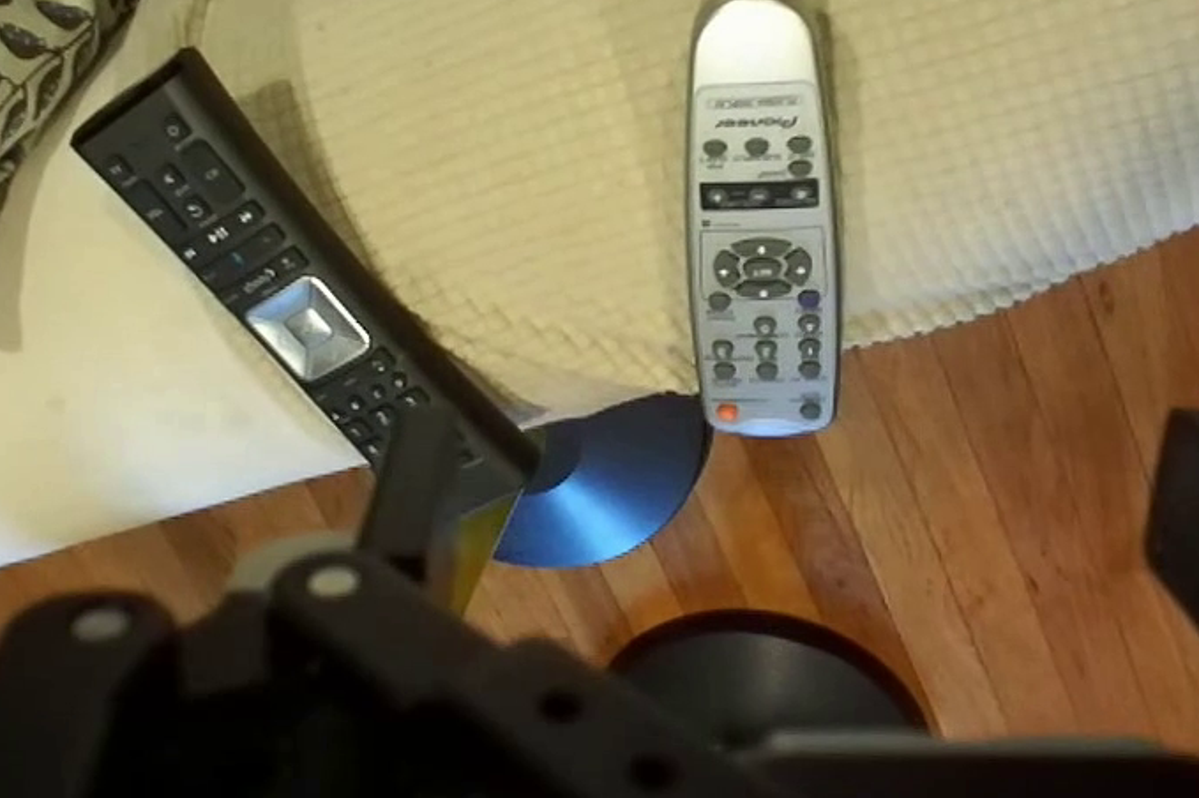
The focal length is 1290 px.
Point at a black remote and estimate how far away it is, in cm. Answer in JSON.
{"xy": [172, 147], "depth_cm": 40.1}
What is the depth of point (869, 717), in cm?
122.8
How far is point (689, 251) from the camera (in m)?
0.405
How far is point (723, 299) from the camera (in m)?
0.413
